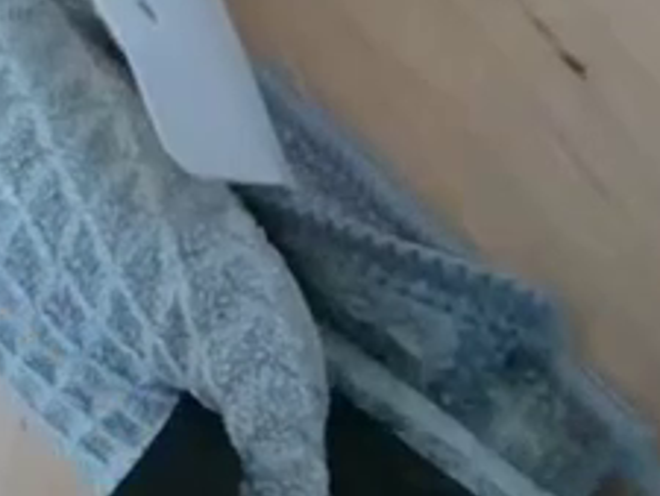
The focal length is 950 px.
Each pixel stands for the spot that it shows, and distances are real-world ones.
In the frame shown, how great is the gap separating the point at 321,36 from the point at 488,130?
2.5cm

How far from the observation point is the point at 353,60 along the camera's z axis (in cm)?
11.8

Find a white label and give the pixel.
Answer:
(148, 16)

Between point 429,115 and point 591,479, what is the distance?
43mm

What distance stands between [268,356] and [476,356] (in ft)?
0.077

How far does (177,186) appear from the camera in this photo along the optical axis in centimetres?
10.8

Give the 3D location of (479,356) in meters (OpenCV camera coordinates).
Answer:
(0.015, 0.012, 0.104)

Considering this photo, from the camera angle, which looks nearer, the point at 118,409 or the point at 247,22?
the point at 118,409

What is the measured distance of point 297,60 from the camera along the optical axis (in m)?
0.122

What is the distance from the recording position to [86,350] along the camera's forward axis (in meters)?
0.106

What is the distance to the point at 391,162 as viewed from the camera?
0.114 m

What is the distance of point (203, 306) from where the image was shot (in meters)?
0.098

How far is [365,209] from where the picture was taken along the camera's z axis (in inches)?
4.44

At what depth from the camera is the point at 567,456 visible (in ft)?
0.332

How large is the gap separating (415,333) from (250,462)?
1.05 inches

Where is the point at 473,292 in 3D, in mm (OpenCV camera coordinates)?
(15, 5, 104)
